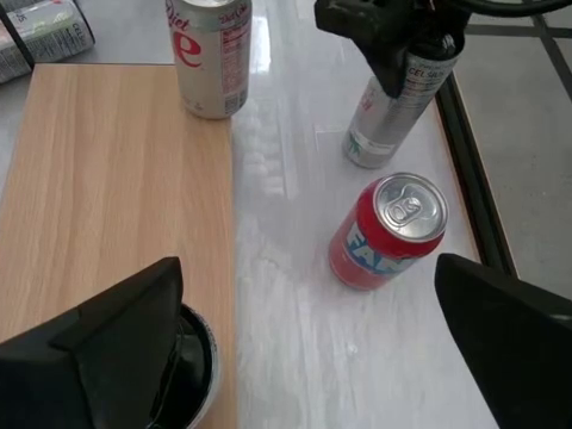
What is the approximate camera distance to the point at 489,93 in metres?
1.67

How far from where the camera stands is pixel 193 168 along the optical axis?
0.35 m

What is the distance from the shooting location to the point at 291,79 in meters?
0.47

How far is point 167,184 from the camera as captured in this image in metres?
0.34

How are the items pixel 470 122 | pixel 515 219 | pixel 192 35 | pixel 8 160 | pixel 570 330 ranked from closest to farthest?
pixel 570 330, pixel 192 35, pixel 8 160, pixel 470 122, pixel 515 219

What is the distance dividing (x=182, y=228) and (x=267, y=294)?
0.326 feet

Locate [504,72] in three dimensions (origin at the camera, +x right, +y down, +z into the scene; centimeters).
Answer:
(97.3, -63.4, 174.2)

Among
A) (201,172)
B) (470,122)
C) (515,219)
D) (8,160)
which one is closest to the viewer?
(201,172)

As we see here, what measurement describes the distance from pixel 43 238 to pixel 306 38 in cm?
38.9

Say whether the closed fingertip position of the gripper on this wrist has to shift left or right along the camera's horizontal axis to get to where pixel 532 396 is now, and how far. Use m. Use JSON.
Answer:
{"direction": "right", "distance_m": 0.041}

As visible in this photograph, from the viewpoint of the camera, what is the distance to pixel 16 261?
0.30 m

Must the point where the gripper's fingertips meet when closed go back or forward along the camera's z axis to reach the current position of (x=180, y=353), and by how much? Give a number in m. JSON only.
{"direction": "forward", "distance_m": 0.031}

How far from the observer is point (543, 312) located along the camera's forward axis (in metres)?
0.08

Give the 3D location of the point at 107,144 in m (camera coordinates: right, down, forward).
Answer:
(-0.164, -0.064, 0.350)

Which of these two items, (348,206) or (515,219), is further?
(515,219)

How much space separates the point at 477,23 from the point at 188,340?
219.0 centimetres

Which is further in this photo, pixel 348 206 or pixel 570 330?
pixel 348 206

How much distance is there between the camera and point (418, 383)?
34.2cm

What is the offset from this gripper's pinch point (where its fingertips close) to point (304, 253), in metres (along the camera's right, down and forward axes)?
(0.010, 0.019, 0.270)

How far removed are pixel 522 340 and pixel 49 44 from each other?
48.8 centimetres

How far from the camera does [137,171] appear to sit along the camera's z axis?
343 mm

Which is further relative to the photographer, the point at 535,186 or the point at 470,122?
the point at 535,186

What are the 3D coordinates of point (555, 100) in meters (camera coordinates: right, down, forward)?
(1.172, -0.494, 1.704)

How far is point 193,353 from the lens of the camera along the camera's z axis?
5.59 inches

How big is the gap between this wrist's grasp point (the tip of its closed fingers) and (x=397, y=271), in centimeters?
21.0

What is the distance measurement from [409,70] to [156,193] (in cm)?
23.1

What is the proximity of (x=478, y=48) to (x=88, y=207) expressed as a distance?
1.96 metres
